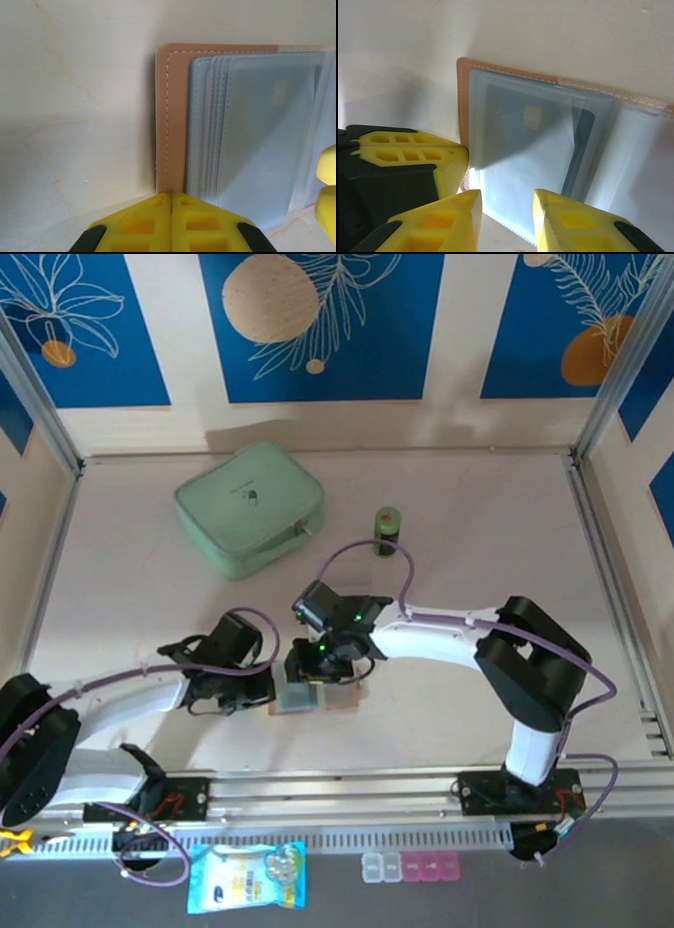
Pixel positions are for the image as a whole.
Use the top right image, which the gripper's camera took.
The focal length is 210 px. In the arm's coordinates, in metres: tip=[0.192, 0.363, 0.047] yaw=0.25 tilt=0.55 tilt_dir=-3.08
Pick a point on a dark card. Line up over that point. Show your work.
Dark card: at (581, 140)
Spot straight below the gripper: (528, 176)
Offset right in the image ≈ 0.025 m
Offset up in the image ≈ 0.028 m
Image right, in the arm's axes = (cos(yaw), sin(yaw)) = (cos(0.25), sin(0.25)) = (0.969, 0.247)
Image up, in the arm's axes = (-sin(yaw), cos(yaw)) = (-0.247, 0.969)
Move = offset right · image right + offset up · image up = 0.025 · (0.969, 0.247) + 0.028 · (-0.247, 0.969) = (0.017, 0.033) m
Target = tip + move = (0.192, 0.363) + (0.017, 0.033) = (0.209, 0.396) m
Distance to move = √(0.017² + 0.033²) = 0.037 m
Lined up already (within 0.02 m)? 0.037 ≥ 0.02, so no
